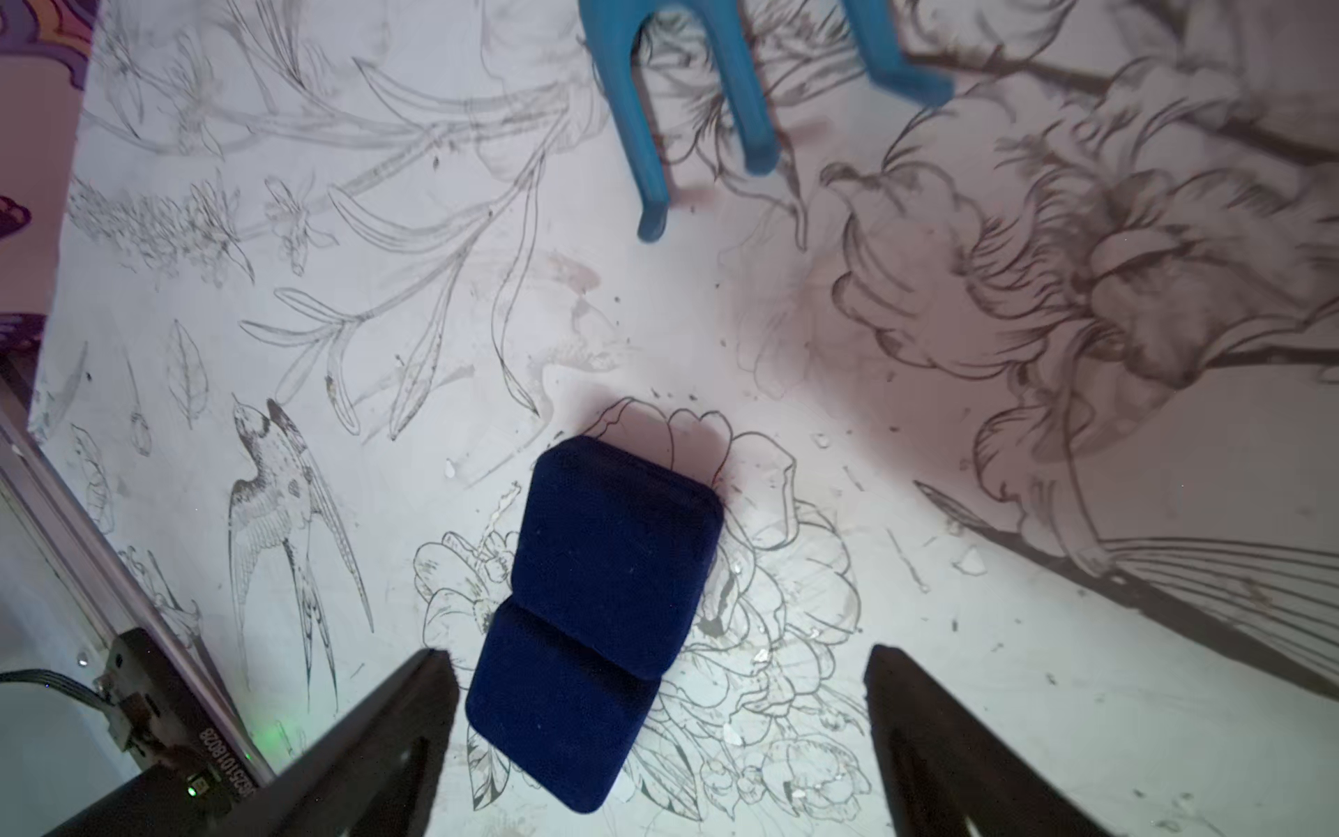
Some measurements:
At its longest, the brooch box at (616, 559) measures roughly 107 mm.
